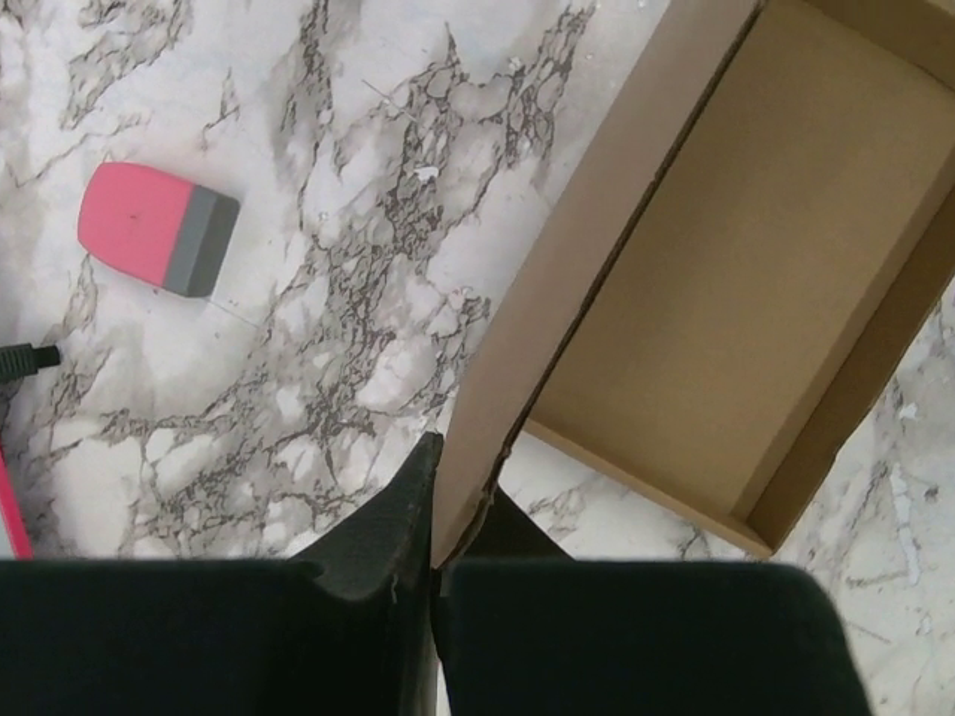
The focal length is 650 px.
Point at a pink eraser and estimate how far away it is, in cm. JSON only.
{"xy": [157, 220], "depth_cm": 24.6}
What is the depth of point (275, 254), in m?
0.269
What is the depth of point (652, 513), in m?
0.276
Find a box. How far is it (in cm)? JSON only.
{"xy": [821, 130], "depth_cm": 25.4}
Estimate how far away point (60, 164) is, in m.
0.268
